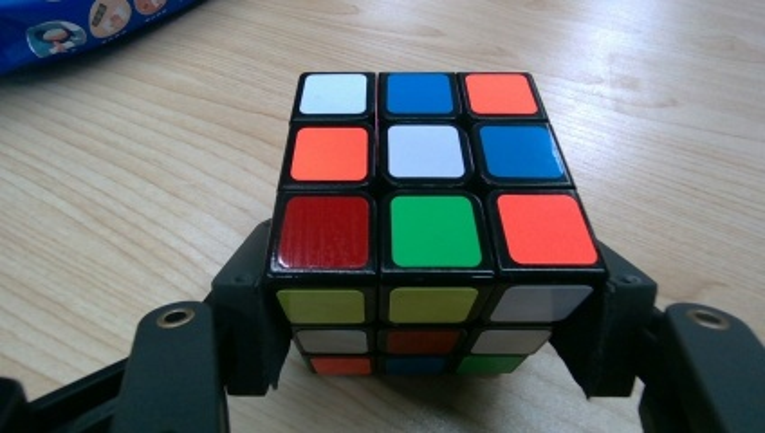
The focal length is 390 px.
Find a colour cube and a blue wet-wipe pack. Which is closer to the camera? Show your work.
Colour cube: at (433, 255), depth: about 6.0 cm
Blue wet-wipe pack: at (51, 29), depth: about 16.0 cm
Depths: 6.0 < 16.0
Closer to the camera: colour cube
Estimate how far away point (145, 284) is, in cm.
12.1
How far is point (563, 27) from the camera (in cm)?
21.8
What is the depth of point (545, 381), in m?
0.108
